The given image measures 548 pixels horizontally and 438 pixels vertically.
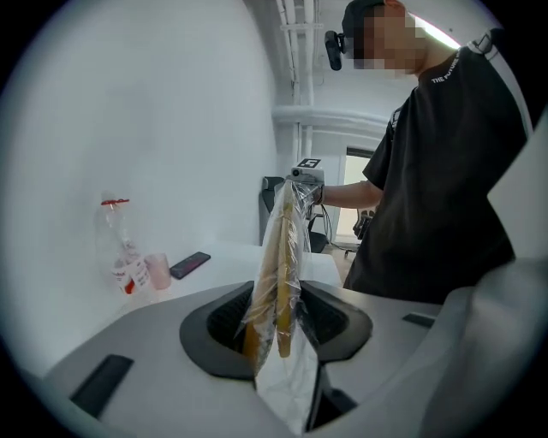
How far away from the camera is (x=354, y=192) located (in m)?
0.346

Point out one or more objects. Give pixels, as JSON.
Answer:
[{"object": "clear plastic bag", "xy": [282, 257]}]

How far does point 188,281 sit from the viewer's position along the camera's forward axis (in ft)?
1.180

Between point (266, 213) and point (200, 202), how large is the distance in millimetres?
978

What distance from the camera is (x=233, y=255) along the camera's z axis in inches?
21.30

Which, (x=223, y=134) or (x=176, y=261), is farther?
(x=223, y=134)

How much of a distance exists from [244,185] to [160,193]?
677 mm

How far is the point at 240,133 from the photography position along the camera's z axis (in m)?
0.784

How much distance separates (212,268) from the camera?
1.458ft

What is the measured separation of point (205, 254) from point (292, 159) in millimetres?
1978

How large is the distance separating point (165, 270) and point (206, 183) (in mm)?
404

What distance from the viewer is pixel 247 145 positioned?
0.934 meters

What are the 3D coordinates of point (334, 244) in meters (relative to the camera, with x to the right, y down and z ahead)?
(1.178, 0.492, 2.410)

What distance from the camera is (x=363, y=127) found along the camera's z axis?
1.419 metres

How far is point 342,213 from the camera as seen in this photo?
237.3 centimetres

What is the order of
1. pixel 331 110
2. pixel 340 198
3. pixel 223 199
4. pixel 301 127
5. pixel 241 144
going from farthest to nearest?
pixel 301 127 > pixel 331 110 > pixel 241 144 > pixel 223 199 > pixel 340 198

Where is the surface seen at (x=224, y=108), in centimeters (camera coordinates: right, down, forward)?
(-27.7, -61.7, 55.7)

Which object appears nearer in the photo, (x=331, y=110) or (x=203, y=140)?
(x=203, y=140)
